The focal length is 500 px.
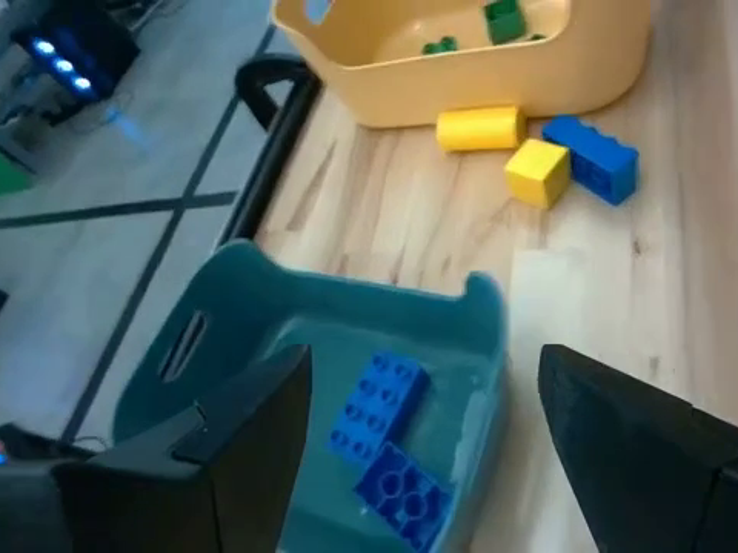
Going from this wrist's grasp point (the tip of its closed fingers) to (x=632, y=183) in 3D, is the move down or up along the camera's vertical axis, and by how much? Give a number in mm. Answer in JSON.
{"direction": "up", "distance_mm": 78}

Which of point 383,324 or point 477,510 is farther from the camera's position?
point 383,324

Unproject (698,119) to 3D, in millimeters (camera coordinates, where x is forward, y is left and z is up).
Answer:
(320, -218, 104)

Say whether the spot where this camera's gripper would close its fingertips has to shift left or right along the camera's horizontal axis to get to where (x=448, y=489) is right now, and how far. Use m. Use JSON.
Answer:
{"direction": "right", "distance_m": 0.028}

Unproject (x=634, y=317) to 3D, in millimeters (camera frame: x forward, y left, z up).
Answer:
(270, -147, -23)

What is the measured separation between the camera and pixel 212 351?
32.6 cm

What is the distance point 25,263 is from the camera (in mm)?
2415

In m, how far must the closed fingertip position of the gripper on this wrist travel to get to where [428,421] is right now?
0.187

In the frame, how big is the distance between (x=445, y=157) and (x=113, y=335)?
5.858ft

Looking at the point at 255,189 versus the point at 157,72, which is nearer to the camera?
the point at 255,189

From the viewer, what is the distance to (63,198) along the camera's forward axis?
262.3 cm

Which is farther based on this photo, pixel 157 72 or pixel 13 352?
pixel 157 72

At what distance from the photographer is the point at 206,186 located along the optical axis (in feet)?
6.991

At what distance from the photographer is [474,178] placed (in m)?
0.373

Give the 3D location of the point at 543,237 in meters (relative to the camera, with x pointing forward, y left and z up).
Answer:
(0.321, -0.114, 0.026)

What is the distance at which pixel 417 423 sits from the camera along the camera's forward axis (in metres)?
0.285

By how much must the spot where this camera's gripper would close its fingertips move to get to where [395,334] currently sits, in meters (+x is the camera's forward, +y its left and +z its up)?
(0.209, -0.004, -0.017)

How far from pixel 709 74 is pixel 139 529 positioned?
1.381 ft

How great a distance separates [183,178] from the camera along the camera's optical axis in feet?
7.344

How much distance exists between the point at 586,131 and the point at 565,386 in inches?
10.65

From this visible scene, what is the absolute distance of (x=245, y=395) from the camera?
79 millimetres

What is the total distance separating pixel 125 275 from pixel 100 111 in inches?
61.85

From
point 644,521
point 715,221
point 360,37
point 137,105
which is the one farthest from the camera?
point 137,105

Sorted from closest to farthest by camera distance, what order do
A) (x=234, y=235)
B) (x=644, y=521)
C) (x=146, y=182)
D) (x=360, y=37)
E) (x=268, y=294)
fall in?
(x=644, y=521) → (x=268, y=294) → (x=234, y=235) → (x=360, y=37) → (x=146, y=182)

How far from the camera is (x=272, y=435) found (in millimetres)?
80

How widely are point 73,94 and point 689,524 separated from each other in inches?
149.15

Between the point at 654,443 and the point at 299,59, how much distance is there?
0.519 metres
